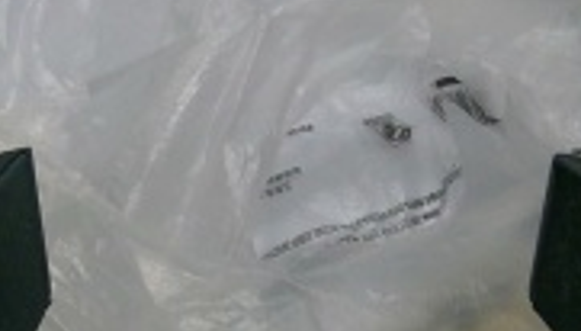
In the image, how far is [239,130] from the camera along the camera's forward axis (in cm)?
18.8

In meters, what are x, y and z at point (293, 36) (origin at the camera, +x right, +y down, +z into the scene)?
(0.000, -0.039, 0.216)

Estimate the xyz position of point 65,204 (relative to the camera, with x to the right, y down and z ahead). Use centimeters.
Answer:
(-4.7, 0.8, 14.2)

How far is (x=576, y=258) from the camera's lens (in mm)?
101

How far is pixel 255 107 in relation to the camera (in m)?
0.194

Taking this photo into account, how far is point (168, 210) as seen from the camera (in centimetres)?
17.1

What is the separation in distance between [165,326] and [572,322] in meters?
0.073

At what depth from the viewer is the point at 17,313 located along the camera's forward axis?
93 mm

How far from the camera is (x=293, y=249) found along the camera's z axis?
0.235 metres

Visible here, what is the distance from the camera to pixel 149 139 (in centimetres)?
18.2

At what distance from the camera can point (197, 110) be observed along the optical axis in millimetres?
189

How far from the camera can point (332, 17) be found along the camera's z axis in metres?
0.227

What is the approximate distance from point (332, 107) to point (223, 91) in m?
0.103

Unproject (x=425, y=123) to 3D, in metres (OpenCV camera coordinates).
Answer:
(0.055, -0.017, 0.295)
